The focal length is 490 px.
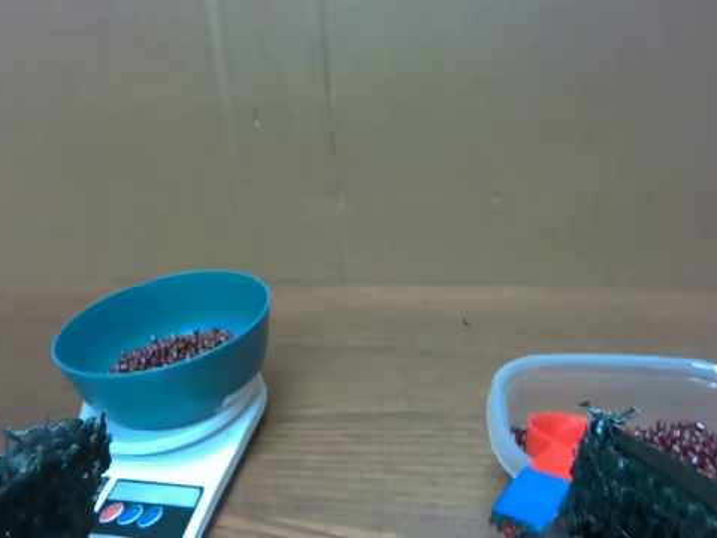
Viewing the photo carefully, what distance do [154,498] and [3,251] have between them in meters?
0.65

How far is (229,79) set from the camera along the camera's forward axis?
589 millimetres

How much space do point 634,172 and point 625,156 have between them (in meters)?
0.02

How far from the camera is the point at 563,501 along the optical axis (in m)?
0.21

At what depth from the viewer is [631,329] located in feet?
1.63

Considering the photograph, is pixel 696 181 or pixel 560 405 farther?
pixel 696 181

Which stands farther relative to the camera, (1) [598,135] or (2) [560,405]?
(1) [598,135]

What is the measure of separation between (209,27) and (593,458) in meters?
0.62

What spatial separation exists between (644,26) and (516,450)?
454 mm

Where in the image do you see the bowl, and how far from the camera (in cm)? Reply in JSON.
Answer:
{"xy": [175, 380], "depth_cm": 31.8}

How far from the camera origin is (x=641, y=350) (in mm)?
462

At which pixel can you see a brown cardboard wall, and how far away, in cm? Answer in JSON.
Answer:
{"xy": [469, 135], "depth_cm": 55.8}

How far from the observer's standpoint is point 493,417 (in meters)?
0.29

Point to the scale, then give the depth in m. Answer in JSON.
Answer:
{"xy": [221, 447], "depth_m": 0.353}

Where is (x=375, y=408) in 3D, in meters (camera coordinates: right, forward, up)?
(0.014, 0.415, -0.119)

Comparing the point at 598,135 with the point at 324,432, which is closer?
the point at 324,432

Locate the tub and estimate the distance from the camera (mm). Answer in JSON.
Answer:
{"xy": [647, 380], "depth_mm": 325}

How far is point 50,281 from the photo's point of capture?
30.14 inches

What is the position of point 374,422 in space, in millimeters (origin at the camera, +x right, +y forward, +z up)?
(13, 399, -126)

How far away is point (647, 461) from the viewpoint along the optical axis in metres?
0.08

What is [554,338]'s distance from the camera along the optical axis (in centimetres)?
49.2
